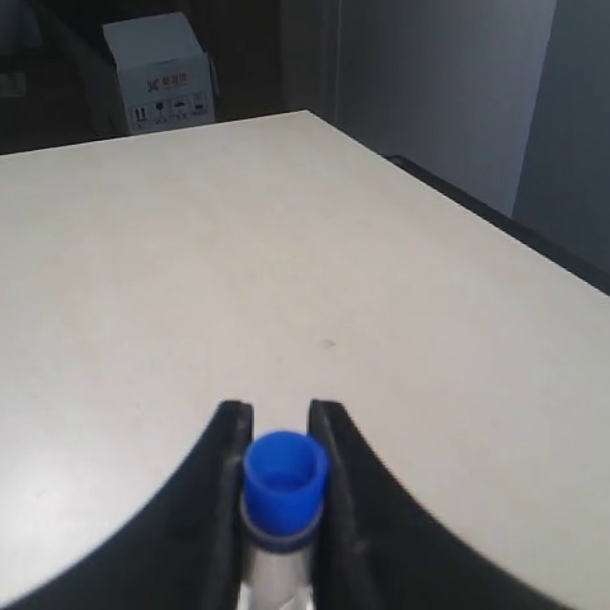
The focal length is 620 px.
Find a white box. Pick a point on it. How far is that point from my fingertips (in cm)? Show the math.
Where the fingertips would meet: pixel (281, 446), depth ≈ 12.0 cm
White box: pixel (162, 74), depth ≈ 134.9 cm
Ahead = object depth - fingertip depth = 134.9 - 12.0 = 122.9 cm
Right of the fingertips ≈ -26.2 cm
Down from the fingertips ≈ -47.2 cm
Total distance = √(ahead² + right² + down²) = √(122.9² + (-26.2)² + (-47.2)²) = 134.2 cm
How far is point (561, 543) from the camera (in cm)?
26.4
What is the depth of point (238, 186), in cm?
56.8
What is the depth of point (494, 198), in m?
0.972
